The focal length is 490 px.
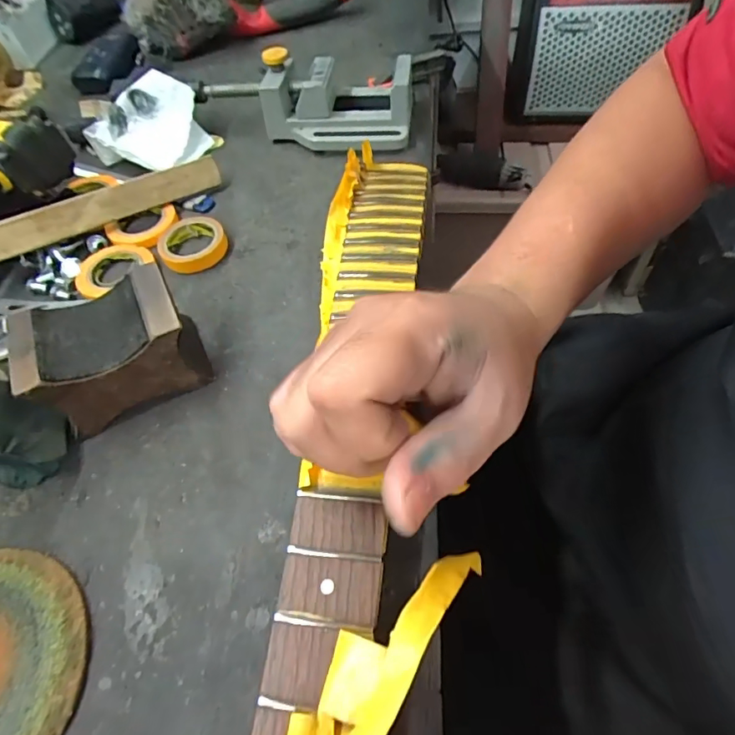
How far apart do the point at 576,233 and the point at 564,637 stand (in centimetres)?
28.3

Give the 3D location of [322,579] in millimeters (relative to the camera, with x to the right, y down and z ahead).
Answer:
(-20, 96, 223)

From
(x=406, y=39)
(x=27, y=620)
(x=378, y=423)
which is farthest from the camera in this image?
(x=406, y=39)

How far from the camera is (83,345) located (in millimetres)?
285

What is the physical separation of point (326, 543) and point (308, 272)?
21.1 cm

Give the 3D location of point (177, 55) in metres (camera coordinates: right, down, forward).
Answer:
(-0.233, -0.383, 0.605)

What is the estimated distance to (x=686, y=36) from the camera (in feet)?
1.025

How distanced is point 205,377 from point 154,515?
0.088m

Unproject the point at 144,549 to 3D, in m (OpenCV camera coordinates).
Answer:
(-0.121, 0.098, 0.267)

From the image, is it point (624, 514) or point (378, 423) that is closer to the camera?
point (378, 423)

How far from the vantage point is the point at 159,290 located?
0.295m

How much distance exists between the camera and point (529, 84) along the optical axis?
1003mm

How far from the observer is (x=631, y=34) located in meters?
0.982

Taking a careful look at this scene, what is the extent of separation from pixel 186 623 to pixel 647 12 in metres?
1.215

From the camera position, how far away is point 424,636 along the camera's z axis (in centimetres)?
19.0

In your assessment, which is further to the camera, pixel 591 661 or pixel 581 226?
pixel 591 661

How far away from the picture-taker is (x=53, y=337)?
283 mm

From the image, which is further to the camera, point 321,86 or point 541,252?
point 321,86

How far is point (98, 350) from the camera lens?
0.284 metres

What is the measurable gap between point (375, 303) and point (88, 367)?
17.9 centimetres

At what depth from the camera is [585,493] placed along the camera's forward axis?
1.279ft

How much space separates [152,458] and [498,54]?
1.011 meters

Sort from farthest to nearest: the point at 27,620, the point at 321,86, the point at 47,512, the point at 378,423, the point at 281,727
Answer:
the point at 321,86 > the point at 47,512 > the point at 27,620 > the point at 281,727 > the point at 378,423
